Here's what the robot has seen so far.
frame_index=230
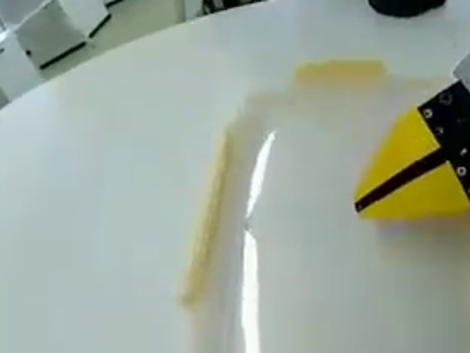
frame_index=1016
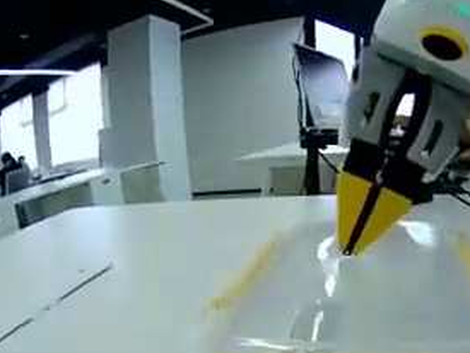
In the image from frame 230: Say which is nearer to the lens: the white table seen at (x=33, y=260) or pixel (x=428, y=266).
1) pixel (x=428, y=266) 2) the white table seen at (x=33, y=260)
1) pixel (x=428, y=266)
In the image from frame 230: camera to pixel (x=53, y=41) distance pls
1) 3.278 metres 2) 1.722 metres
1) 3.278 metres
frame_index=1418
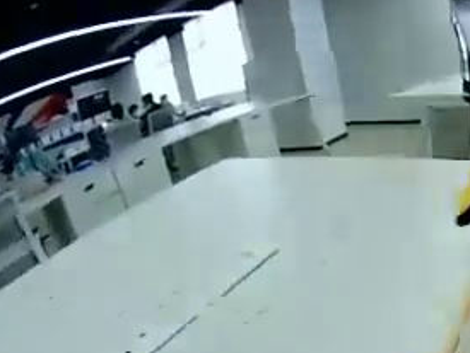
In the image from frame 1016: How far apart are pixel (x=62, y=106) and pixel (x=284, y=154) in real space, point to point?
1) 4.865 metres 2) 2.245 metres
1) 4.865 metres
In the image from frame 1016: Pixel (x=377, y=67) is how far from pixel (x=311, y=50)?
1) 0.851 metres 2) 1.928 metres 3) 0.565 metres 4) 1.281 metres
1) 0.851 metres
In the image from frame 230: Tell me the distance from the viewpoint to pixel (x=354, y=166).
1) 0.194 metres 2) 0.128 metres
1) 0.194 metres
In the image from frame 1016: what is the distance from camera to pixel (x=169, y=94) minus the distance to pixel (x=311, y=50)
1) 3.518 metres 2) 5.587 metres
1) 3.518 metres
